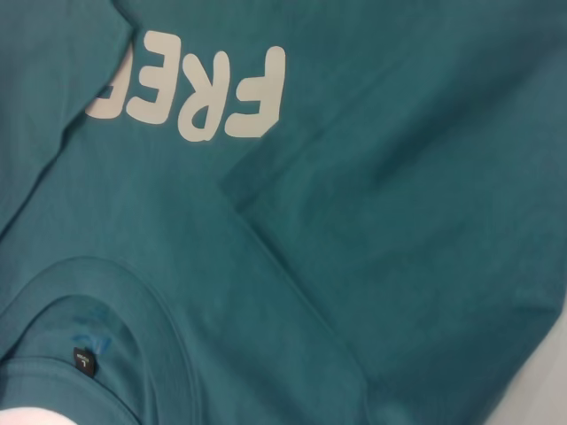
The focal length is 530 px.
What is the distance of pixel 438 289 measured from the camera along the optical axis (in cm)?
22.4

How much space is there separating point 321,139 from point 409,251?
0.072 m

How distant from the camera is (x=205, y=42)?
315mm

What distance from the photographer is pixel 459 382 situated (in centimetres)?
21.7

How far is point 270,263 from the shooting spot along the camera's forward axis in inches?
10.66

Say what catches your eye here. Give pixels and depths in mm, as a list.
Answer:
- lettering (191, 97): 315 mm

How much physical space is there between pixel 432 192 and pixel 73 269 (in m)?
0.230

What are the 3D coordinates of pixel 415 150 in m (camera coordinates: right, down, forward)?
(0.056, -0.029, 0.241)

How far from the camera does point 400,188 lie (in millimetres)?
242

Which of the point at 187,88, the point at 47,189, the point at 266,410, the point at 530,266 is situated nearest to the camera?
the point at 530,266

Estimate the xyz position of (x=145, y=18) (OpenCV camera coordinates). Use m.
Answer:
(-0.091, -0.125, 0.344)

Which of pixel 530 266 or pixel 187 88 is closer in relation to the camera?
pixel 530 266

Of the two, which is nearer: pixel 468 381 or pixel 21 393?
pixel 468 381

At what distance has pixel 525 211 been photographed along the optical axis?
0.704 ft

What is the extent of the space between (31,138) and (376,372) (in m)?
0.298

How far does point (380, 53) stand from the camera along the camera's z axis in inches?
10.10

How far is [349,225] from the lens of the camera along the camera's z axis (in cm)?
25.2

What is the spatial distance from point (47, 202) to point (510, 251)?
11.60 inches
